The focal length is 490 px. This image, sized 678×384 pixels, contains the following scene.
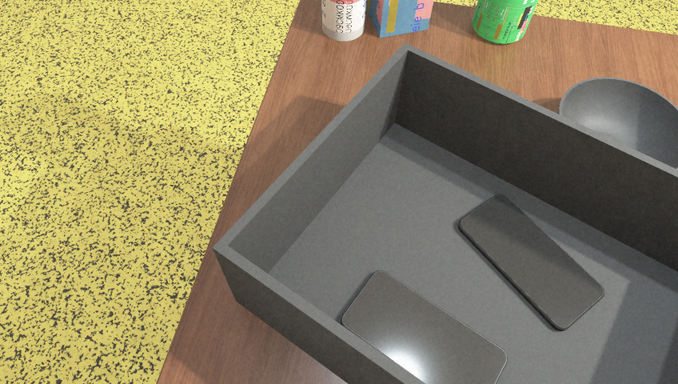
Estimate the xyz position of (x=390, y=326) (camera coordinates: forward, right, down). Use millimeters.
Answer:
(466, 49, 128)

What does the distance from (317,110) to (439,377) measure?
35.1 centimetres

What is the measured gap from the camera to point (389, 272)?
50.5 centimetres

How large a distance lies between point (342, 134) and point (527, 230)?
0.228 meters

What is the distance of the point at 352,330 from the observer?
1.520ft

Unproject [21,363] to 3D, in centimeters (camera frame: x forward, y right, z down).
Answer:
(126.2, -82.1, 44.4)

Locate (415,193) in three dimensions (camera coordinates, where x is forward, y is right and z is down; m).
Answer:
(0.559, 0.088, 0.001)

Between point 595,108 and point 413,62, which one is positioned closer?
point 413,62

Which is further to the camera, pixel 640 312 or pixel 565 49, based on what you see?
pixel 565 49

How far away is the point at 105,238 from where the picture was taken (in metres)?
1.460

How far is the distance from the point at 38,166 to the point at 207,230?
2.060 ft

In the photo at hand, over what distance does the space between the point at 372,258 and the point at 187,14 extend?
1.840 meters

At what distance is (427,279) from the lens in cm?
50.2

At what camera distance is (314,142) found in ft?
1.465

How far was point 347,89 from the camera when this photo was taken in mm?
649

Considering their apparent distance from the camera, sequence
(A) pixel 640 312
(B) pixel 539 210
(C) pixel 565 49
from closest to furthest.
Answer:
1. (A) pixel 640 312
2. (B) pixel 539 210
3. (C) pixel 565 49

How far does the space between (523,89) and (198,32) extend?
1.626m

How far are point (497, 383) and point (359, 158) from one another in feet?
0.899

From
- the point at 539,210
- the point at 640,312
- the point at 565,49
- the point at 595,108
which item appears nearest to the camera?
the point at 640,312

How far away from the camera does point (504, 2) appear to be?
0.644 m

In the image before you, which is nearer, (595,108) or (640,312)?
(640,312)

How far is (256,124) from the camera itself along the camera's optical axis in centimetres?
61.3

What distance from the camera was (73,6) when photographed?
2.041 m
